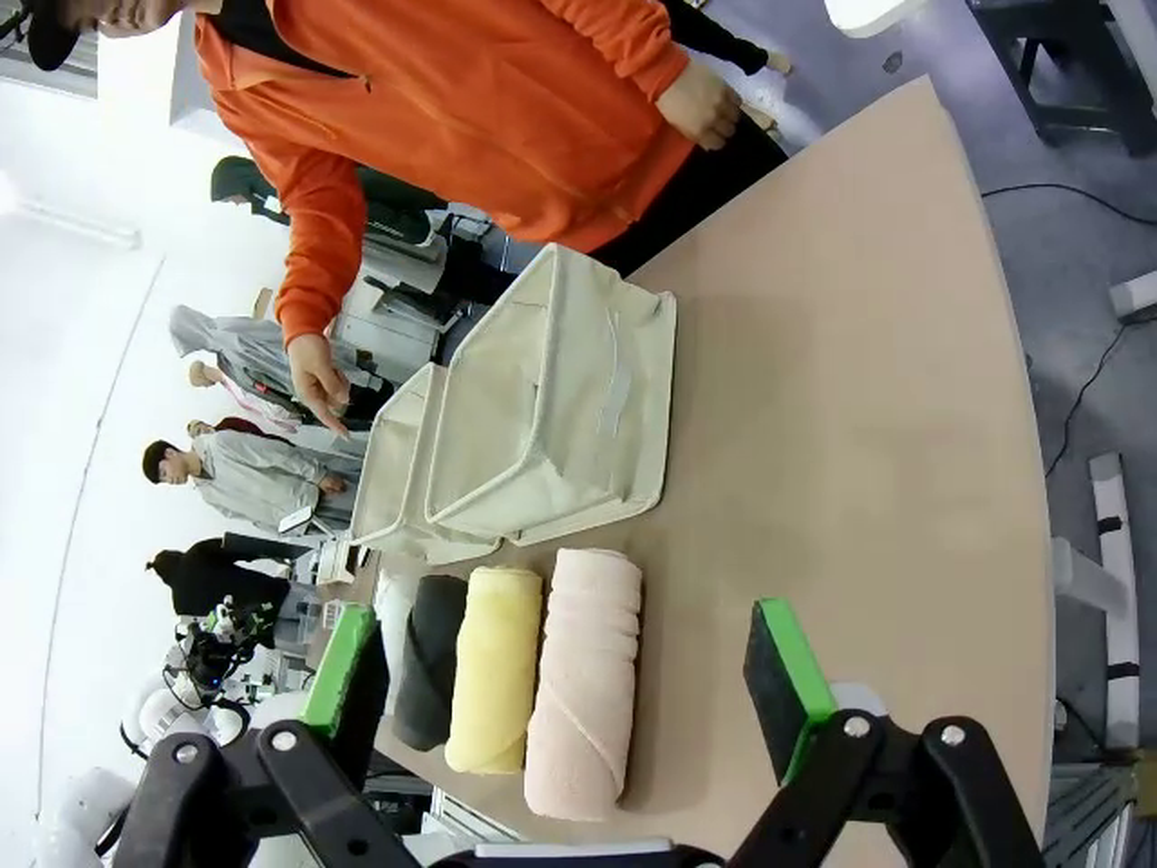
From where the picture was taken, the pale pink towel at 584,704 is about 46.9 centimetres away.
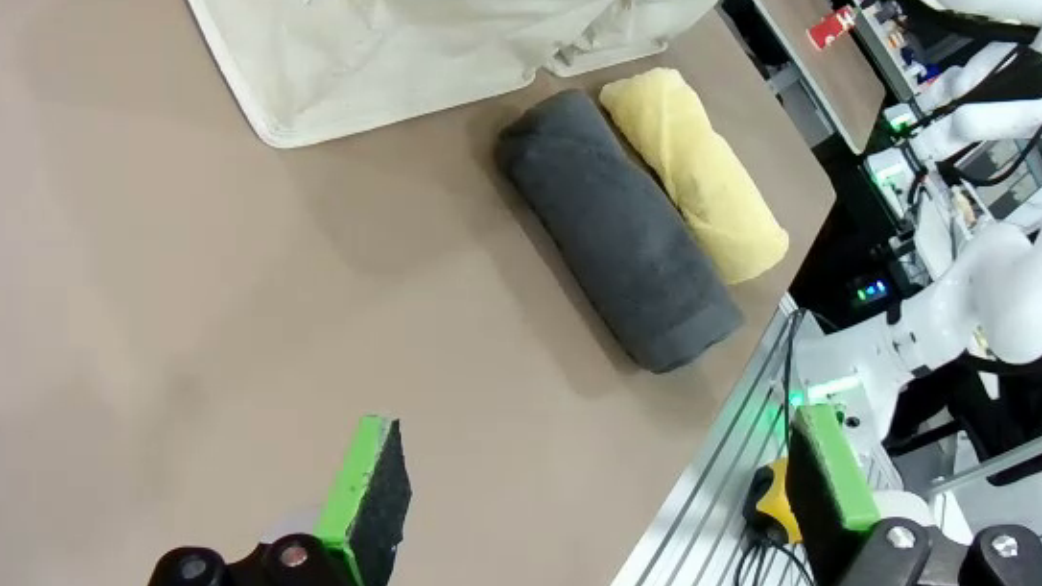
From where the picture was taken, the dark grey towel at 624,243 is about 46.8 centimetres away.
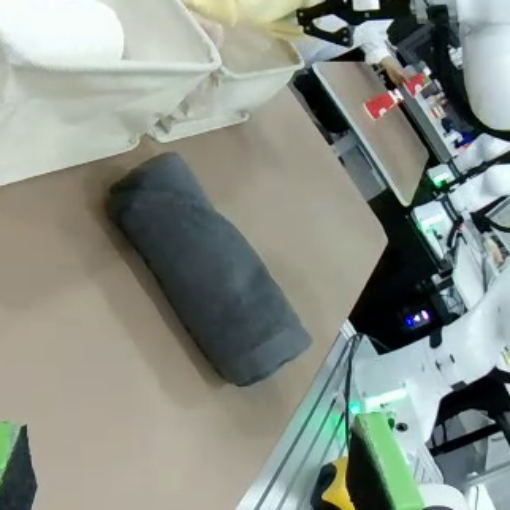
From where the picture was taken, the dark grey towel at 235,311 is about 46.6 centimetres away.
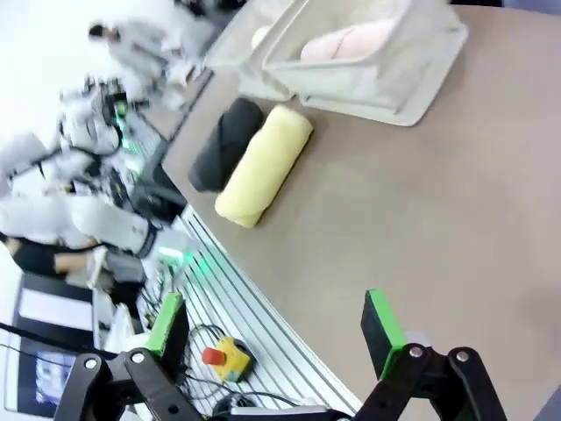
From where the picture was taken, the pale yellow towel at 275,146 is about 50.7 centimetres away.
